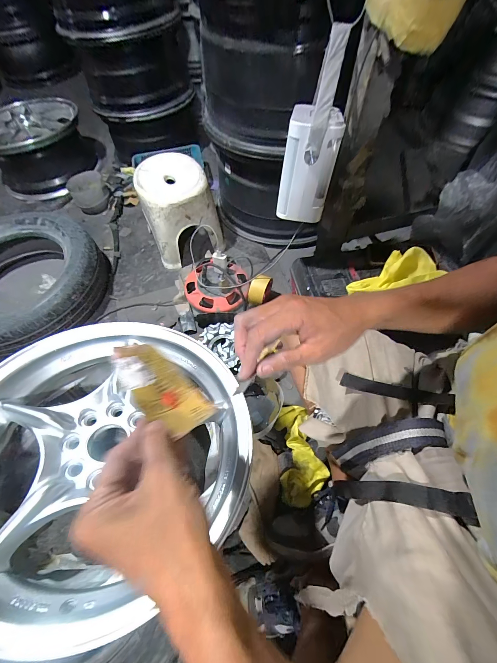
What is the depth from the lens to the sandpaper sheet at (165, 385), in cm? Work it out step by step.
Opposite edges: (115, 347), (193, 430)
Actual span across the view ≈ 11.6 cm
Span in the image = √((193 - 115)² + (430 - 347)²) = 114 px
Focal length ≈ 260 px
Distance = focal length × actual span / span in the image = 260 × 11.6 / 114 = 26.5 cm
